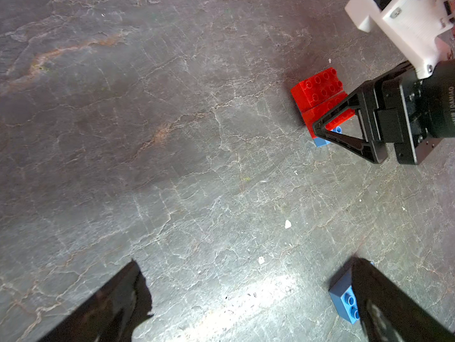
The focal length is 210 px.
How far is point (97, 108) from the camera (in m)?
0.196
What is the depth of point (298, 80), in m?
0.301
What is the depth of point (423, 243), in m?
0.343
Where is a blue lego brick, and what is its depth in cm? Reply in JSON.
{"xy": [341, 293], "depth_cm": 24.5}
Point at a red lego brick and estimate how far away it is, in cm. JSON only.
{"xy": [322, 86], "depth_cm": 26.5}
